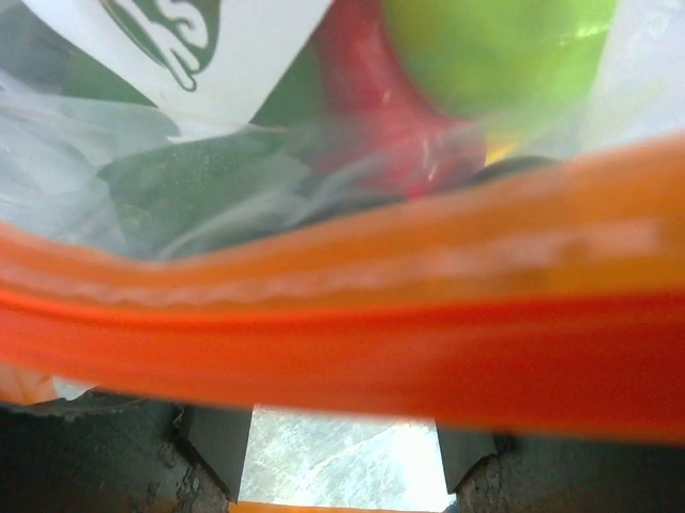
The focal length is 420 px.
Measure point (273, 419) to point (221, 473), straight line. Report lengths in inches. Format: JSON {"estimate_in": 3.6}
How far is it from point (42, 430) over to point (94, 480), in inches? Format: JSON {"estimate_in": 0.6}
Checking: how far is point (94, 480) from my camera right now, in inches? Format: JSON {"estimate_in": 2.1}
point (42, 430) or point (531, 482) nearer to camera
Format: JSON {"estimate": "point (42, 430)"}
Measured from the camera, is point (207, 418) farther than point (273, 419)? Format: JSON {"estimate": false}
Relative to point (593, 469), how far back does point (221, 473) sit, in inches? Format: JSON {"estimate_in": 1.7}
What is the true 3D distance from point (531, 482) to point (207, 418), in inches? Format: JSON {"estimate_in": 2.4}
